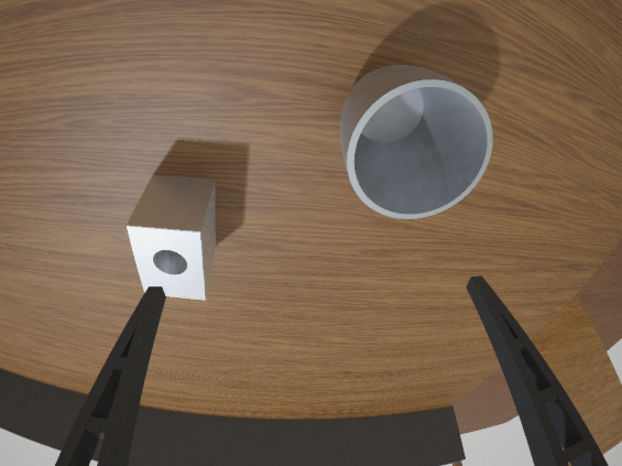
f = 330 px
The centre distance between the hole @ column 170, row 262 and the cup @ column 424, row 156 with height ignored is 17 cm.
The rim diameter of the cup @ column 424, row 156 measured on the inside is 7 cm.
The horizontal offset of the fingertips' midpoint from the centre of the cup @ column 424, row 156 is 6 cm.
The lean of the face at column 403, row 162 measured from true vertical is 15 deg.
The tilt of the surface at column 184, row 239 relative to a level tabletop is 0 deg.
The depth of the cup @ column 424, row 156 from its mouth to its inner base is 7 cm.
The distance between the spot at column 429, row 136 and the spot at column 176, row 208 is 18 cm.
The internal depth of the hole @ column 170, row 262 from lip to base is 2 cm.
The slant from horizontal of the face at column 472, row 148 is 88 deg.
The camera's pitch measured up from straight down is 42 deg.
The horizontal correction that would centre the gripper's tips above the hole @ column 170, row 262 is 12 cm.
